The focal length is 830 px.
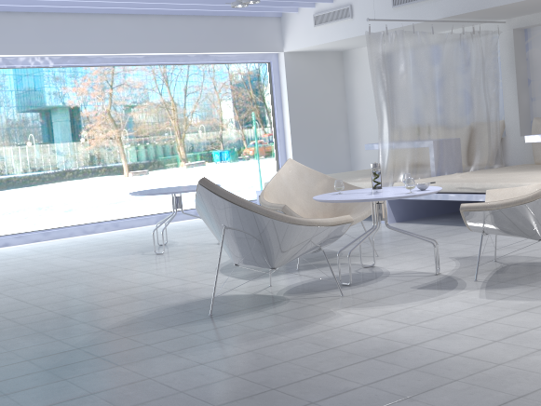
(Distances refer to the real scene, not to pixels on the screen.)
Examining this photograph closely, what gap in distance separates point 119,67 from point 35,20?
2509 mm

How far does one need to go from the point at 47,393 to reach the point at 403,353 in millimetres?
1468

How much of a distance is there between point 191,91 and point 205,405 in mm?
9239

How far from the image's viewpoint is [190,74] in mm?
11926

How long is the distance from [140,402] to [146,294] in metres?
2.23

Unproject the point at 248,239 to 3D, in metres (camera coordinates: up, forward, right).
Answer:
(-0.20, 4.58, -0.12)

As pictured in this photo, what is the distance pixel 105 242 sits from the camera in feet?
27.7

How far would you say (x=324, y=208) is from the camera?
6.33 m

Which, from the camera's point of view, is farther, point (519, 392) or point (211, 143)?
point (211, 143)

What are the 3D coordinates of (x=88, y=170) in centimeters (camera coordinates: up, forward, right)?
(43, 1109, -242)

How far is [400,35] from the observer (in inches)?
316

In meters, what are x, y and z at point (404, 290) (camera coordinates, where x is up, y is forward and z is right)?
(-0.50, 4.78, 0.78)

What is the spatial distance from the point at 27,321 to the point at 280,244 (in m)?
1.57

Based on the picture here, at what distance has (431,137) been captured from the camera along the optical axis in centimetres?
829

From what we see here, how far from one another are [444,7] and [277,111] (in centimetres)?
310

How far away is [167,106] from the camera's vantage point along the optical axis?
11728mm

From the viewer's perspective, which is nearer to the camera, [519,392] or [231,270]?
[519,392]

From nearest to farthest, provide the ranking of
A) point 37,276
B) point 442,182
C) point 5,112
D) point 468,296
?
point 468,296 < point 37,276 < point 442,182 < point 5,112

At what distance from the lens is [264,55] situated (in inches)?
420

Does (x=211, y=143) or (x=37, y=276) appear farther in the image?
(x=211, y=143)

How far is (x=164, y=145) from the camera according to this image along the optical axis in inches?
461

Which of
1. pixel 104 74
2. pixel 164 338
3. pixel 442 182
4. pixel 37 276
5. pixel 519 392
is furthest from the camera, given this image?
pixel 104 74

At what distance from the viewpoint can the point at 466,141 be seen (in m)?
8.59
